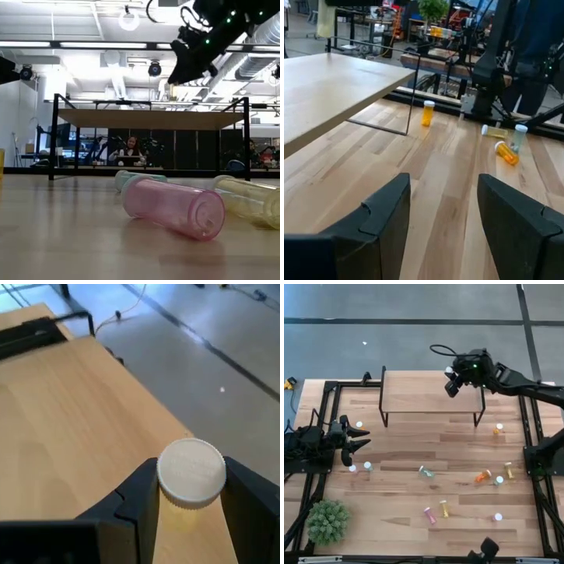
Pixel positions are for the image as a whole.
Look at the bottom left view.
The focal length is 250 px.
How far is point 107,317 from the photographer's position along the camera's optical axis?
90.41 inches

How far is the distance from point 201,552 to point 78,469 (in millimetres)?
118

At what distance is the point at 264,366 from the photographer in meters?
1.90

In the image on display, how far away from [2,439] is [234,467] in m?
0.21

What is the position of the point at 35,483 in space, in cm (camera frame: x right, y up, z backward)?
(-8.3, -4.8, -21.1)

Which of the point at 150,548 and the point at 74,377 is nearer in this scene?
the point at 150,548

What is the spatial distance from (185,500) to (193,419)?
150.5 cm

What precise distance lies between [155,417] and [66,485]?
10.6 cm

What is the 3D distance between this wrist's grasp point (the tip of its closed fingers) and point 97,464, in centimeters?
13.1

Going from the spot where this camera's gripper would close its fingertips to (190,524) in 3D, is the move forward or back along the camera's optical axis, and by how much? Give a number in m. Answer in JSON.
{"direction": "forward", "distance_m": 0.084}

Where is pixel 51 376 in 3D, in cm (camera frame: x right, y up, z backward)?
(-9.8, 5.3, -29.3)

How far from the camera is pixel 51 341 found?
1.875ft

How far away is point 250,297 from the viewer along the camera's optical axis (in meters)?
2.61

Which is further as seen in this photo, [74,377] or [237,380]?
[237,380]

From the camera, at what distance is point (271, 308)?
2.46 metres

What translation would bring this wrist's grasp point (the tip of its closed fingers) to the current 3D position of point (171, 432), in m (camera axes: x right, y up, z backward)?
(0.009, 0.010, -0.140)

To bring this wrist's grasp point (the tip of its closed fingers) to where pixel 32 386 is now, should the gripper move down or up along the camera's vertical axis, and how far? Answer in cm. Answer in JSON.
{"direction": "up", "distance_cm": 5.8}

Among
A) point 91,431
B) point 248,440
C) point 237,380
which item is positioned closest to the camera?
point 91,431

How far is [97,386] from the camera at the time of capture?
286 millimetres

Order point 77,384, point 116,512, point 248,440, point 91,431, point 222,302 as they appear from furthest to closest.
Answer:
point 222,302, point 248,440, point 77,384, point 91,431, point 116,512

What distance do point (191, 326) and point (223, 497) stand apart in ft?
7.75

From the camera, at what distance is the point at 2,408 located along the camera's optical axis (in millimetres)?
262

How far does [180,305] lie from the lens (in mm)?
2463

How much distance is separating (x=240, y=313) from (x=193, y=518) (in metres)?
2.67

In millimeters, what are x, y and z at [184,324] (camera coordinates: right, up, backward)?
(407, 897, -2243)

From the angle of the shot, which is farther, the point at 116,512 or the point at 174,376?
the point at 174,376

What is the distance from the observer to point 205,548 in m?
0.18
